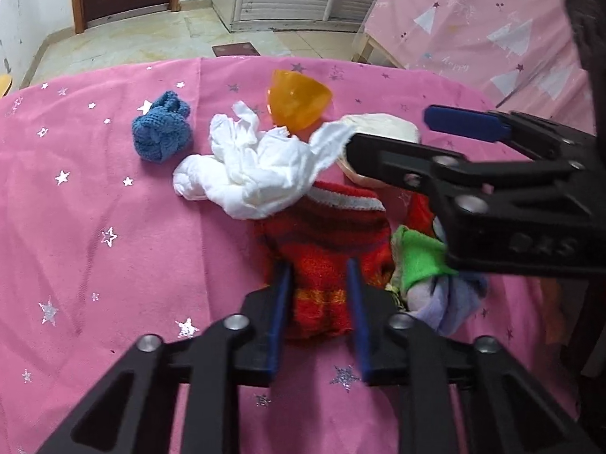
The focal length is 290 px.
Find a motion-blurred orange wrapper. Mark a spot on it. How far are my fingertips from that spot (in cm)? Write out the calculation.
Where the fingertips would meet: pixel (317, 272), depth ≈ 13.1 cm
Motion-blurred orange wrapper: pixel (296, 99), depth ≈ 16.6 cm
Forward = object depth - fingertip depth = 16.6 - 13.1 = 3.5 cm
Right of the fingertips ≈ -1.2 cm
Down from the fingertips ≈ -9.4 cm
Straight-line distance = √(forward² + right² + down²) = √(3.5² + (-1.2)² + (-9.4)²) = 10.1 cm
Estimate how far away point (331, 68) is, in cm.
24.5
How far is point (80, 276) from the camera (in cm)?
9.8
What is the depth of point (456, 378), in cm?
6.1
